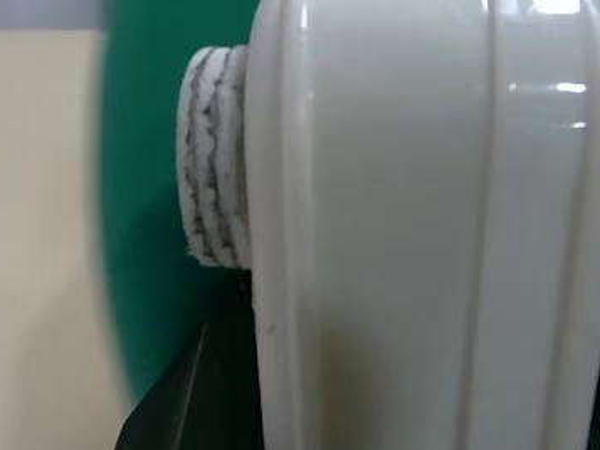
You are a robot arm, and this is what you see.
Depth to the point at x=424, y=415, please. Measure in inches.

approximately 2.3 inches

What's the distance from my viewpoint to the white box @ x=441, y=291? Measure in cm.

approximately 5.8 centimeters

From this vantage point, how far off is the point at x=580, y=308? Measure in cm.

approximately 5.7 centimeters

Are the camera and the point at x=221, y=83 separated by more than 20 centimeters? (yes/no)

no

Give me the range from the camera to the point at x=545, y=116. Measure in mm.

approximately 57 millimeters

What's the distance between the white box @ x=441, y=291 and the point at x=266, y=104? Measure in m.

approximately 0.023 meters

